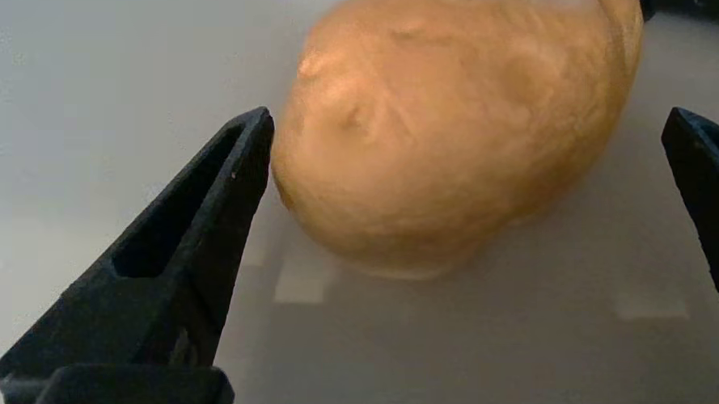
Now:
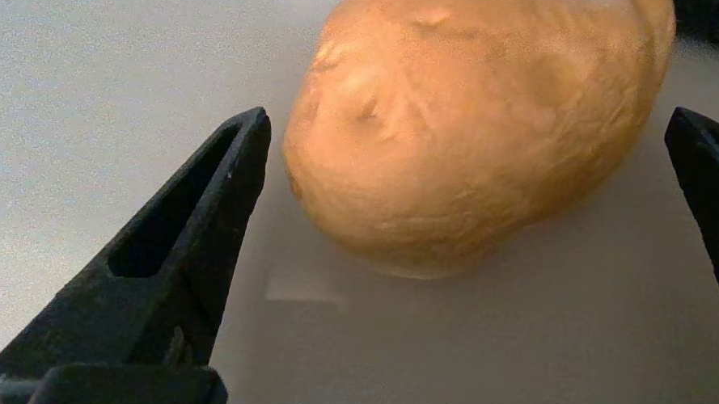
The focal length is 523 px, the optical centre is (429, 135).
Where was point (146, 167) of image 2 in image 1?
hidden
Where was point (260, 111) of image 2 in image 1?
on the gripper
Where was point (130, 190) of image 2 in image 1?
hidden
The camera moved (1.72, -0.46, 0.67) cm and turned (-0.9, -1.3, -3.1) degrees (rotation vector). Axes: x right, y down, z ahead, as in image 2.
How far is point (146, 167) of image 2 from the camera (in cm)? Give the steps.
Match in image 1: hidden, so can't triangulate
Depth ≈ 13.4 cm
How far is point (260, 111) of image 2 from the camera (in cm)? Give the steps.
Match in image 1: it moves with the camera, so can't triangulate
Depth ≈ 11.3 cm
